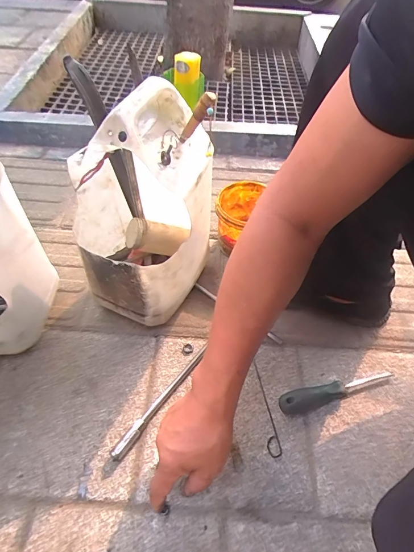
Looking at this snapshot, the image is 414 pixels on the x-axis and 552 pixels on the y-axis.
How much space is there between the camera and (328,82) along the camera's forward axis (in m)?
0.35

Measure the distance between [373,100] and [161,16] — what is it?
5.754 ft

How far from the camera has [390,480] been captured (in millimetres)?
476

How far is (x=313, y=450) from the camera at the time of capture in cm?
49.7

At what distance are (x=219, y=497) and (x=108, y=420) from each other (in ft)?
0.63

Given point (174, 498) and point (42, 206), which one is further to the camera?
point (42, 206)

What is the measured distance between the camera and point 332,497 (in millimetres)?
461

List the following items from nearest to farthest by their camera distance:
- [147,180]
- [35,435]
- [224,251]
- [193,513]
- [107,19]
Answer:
[193,513], [35,435], [147,180], [224,251], [107,19]

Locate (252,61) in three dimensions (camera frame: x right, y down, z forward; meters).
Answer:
(0.200, -0.947, 1.494)

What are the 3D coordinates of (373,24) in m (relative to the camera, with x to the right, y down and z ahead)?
(0.117, -0.177, 0.238)

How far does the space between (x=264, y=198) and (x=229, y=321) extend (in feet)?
0.45

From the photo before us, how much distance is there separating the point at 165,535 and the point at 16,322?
0.35m

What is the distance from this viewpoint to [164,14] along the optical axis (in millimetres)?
1577

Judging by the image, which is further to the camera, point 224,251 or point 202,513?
point 224,251

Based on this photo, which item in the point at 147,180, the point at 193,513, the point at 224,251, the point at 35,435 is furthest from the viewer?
the point at 224,251

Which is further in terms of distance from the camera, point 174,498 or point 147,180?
point 147,180

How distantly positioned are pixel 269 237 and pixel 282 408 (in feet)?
0.98

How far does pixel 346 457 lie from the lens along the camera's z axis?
49.1cm

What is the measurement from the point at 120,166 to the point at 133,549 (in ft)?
1.74

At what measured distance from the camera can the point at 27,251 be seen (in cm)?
52.6

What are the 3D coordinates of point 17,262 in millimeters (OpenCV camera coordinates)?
(-280, -21, 499)

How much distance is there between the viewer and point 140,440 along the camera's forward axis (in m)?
0.49

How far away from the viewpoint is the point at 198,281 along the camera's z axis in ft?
2.16
